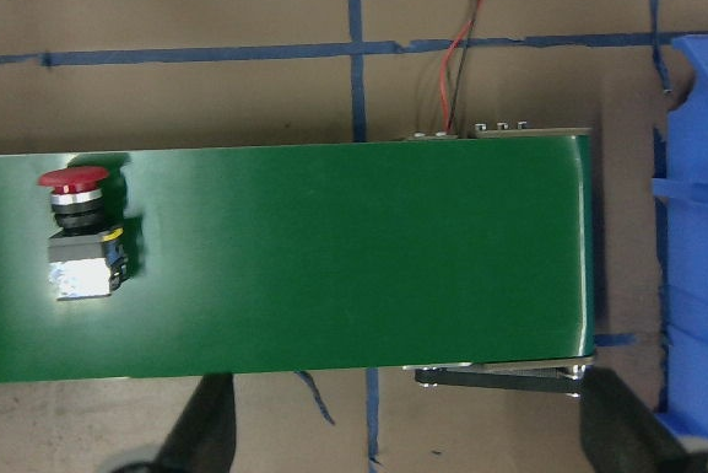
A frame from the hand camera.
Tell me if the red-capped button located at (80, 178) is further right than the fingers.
No.
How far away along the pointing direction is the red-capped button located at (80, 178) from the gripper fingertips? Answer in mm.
200
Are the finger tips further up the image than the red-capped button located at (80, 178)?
No.
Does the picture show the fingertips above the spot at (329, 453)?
Yes.
